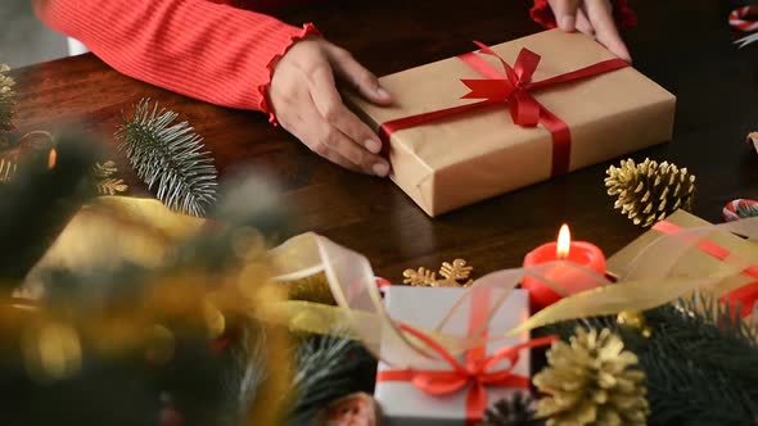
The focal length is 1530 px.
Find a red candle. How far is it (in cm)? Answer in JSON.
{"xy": [560, 273], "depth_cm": 100.0}
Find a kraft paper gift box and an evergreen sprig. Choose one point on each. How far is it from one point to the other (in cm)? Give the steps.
Kraft paper gift box: pixel (493, 132), depth ≈ 120.0 cm
Evergreen sprig: pixel (168, 158), depth ≈ 118.7 cm
Offset across the image ≈ 25.4 cm
Depth offset = 120.0 − 118.7 = 1.3 cm
Total distance = √(offset across the image² + depth offset²) = √(25.4² + 1.3²) = 25.4 cm
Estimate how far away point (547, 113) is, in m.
1.218
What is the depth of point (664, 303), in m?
0.964
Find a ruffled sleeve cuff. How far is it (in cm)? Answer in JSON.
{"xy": [275, 58], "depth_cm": 131.4}
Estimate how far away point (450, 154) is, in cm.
118.0
